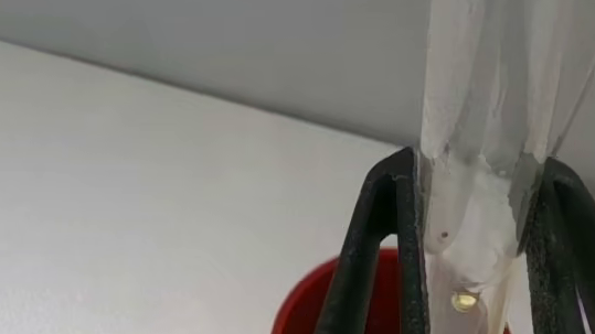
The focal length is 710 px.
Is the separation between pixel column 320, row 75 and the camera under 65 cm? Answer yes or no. yes
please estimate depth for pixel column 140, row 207 38.7 cm
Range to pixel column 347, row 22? 37.1 cm
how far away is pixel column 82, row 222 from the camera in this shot 38.0 cm
